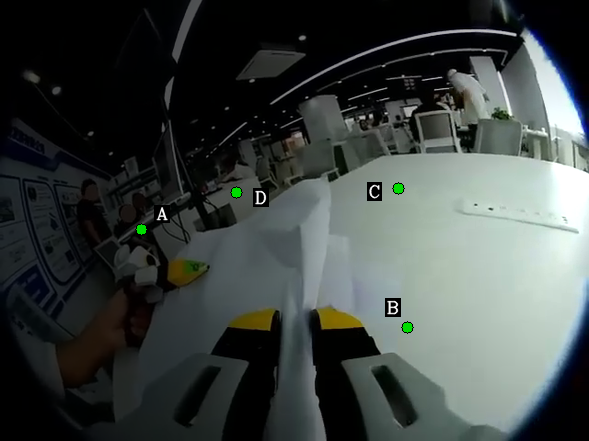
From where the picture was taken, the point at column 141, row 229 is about 41.1 cm away.
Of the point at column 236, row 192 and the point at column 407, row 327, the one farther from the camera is the point at column 236, row 192.
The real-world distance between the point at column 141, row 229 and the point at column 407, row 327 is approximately 59.7 cm.
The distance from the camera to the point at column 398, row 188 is 42.3 cm.
